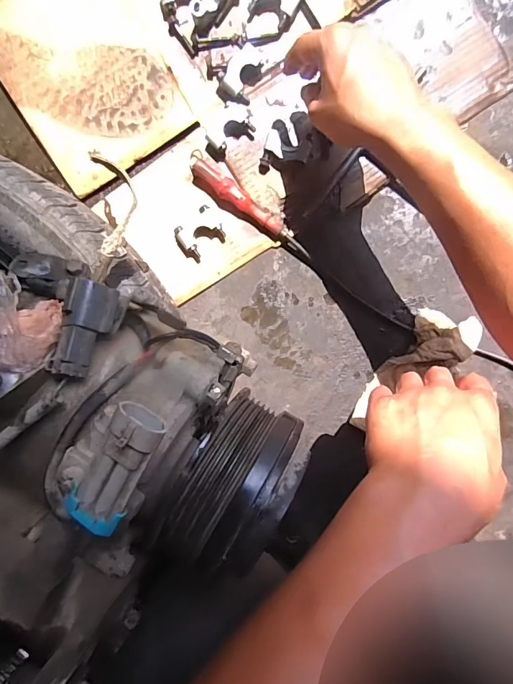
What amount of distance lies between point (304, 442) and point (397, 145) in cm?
31.7

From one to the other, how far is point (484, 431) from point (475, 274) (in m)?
0.114

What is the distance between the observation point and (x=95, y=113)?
0.439 metres

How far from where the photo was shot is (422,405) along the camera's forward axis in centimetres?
27.0

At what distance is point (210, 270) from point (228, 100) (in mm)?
179

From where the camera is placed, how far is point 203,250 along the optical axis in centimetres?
45.3

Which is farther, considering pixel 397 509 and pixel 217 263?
pixel 217 263

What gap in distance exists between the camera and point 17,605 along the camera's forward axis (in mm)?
189

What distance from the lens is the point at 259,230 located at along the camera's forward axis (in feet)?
1.473

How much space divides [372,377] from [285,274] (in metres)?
0.153

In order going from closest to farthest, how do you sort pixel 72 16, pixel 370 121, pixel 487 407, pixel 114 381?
pixel 114 381 < pixel 487 407 < pixel 370 121 < pixel 72 16

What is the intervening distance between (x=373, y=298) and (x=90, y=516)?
1.241ft

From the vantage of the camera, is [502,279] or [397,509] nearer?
[397,509]

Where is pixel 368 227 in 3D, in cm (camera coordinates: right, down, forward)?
(12.4, -12.8, 45.1)

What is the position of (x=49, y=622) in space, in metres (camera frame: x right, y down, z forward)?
(-0.108, 0.147, 0.212)

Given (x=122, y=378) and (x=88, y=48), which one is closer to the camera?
(x=122, y=378)

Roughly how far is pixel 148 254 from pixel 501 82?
1.403ft

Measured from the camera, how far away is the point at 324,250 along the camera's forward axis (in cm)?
44.8

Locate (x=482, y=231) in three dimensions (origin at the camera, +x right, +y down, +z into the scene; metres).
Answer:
(0.155, -0.075, 0.277)

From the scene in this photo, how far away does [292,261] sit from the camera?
458 millimetres

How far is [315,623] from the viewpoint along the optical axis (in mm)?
199

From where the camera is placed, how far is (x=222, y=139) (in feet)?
1.414

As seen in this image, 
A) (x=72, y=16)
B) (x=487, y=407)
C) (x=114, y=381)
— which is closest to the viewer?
(x=114, y=381)
